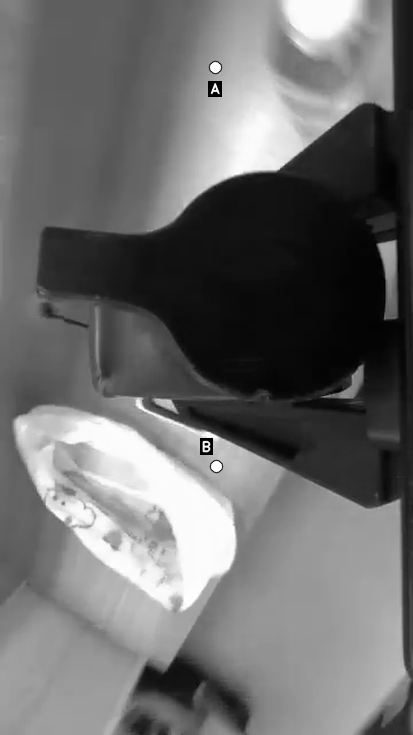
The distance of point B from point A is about 18.1 inches.
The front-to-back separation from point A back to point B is 5.6 inches.
